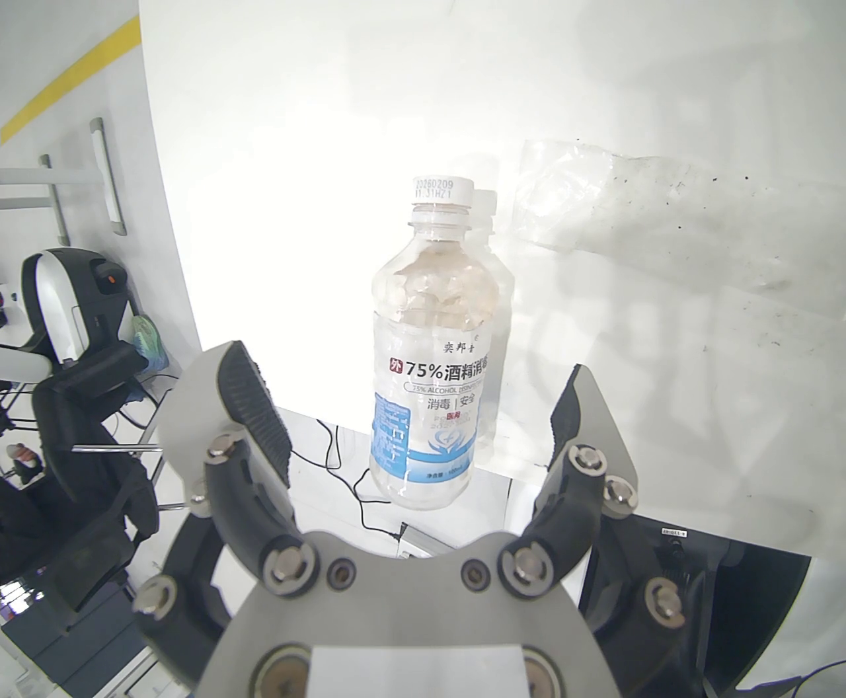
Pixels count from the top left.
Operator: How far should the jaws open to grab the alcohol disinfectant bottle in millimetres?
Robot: Roughly 59 mm.
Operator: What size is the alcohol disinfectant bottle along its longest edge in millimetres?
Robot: Looks like 176 mm.
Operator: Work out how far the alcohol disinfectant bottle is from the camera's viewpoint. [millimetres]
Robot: About 148 mm.
